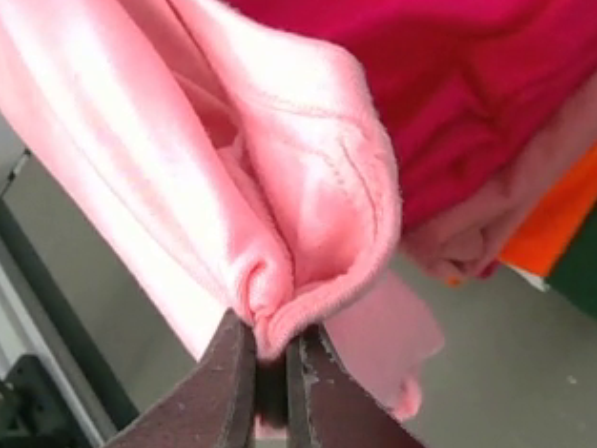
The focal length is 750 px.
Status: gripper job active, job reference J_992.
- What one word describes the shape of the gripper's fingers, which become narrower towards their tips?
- Tapered
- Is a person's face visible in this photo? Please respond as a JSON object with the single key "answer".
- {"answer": "no"}
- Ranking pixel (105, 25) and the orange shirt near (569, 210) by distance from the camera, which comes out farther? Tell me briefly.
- The orange shirt near (569, 210) is the farther one.
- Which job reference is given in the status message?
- The reference is J_992.
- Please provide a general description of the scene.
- A dark gripper is pinching a piece of light pink fabric in the foreground. Crimson, orange and dark green material can be seen towards the right, above a greyish surface. A metallic-looking edge and a dark object appear at the lower left.
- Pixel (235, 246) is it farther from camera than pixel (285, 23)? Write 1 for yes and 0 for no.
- 0
